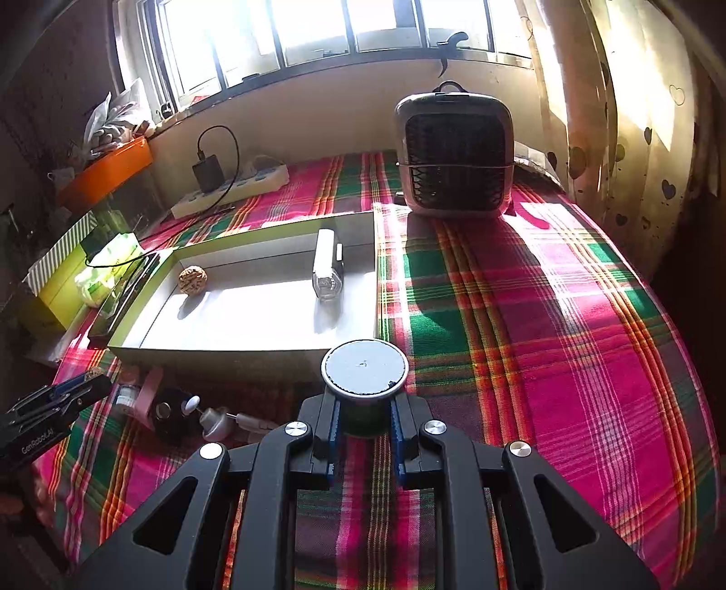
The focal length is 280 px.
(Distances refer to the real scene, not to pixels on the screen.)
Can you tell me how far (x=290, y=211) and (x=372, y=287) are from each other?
0.199 m

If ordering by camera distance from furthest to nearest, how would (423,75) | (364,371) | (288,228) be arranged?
1. (423,75)
2. (288,228)
3. (364,371)

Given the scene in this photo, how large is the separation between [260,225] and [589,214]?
45.0cm

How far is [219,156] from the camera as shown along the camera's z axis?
0.500 metres

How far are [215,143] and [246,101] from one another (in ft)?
0.390

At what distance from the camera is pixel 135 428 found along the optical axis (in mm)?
155

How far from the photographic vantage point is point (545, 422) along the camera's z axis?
0.405ft

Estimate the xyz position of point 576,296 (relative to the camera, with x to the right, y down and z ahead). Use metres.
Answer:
(0.177, -0.007, 0.179)

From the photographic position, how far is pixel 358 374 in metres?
0.102

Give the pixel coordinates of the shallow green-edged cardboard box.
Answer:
[254, 350]

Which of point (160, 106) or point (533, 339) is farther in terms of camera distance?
point (160, 106)

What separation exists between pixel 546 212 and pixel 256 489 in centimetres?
36.9

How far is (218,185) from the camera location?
1.496 feet

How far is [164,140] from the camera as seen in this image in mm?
454

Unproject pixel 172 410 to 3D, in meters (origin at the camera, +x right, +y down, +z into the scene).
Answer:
(-0.124, 0.070, 0.144)

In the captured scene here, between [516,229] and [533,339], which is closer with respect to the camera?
[533,339]

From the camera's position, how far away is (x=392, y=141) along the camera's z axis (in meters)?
0.489

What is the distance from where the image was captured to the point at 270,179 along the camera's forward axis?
416 millimetres

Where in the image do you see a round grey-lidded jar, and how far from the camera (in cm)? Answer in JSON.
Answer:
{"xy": [364, 370], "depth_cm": 10.3}
